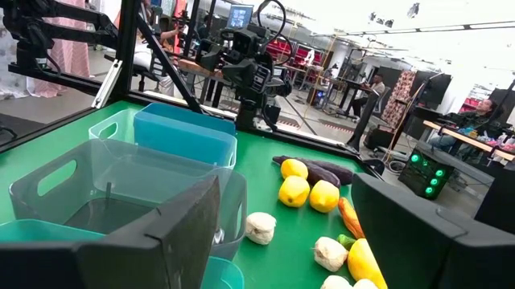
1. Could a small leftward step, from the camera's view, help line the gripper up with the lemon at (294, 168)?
No
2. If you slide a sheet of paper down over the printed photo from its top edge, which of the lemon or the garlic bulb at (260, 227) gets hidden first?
The lemon
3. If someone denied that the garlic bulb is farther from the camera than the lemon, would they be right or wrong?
Right
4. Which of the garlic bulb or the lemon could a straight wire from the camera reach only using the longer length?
The lemon
